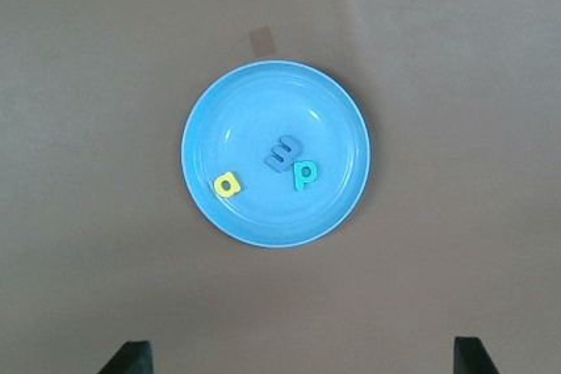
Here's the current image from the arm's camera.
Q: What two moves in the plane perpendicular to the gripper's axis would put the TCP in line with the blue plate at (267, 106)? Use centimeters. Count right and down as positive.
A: -6.6, -8.2
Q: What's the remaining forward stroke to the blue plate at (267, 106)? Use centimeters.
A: 39.4
